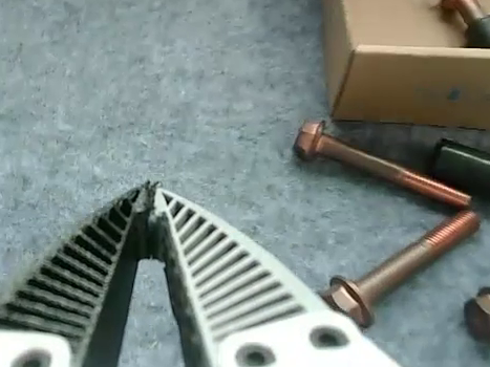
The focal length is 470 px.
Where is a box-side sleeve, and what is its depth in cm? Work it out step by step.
Location: (472, 160)
Endpoints: (467, 192), (482, 151)
Span in the image = √((482 − 467)² + (192 − 151)²) = 44 px
True span ≈ 1.9 cm
Depth = focal length × true span / span in the image = 470 × 1.9 / 44 = 20.3 cm
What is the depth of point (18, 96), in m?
0.26
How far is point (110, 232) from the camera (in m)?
0.11
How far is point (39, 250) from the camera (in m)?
0.21
